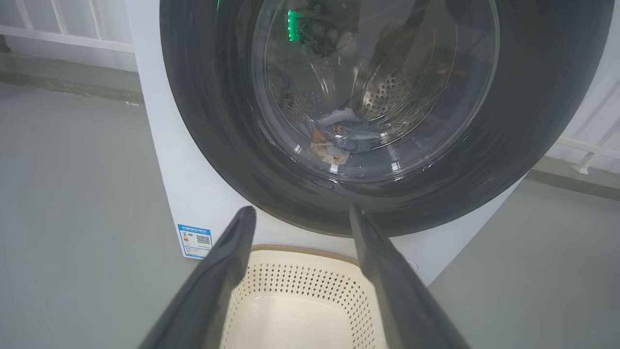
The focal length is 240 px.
Which object lies further away from the lens, the basket at (300,300) or the door at (533,121)?
(a) the door
(b) the basket
b

Which object lies further away from the lens, the point at (289,201) or the point at (159,37)?
(a) the point at (159,37)
(b) the point at (289,201)
b

Which object lies further away from the lens, the point at (335,301) or the point at (121,178)?
(a) the point at (335,301)
(b) the point at (121,178)
b

Which object lies further away from the lens, the point at (508,213) or the point at (351,286)?
(a) the point at (508,213)
(b) the point at (351,286)
a

What's the as-the-crow-flies distance from the basket at (300,300) to the door at (533,121)?
(a) 48 centimetres
(b) 85 centimetres
(c) 28 centimetres
(d) 16 centimetres
a

Estimate the camera's range to the point at (82,232).
(a) 51 centimetres
(b) 36 centimetres
a

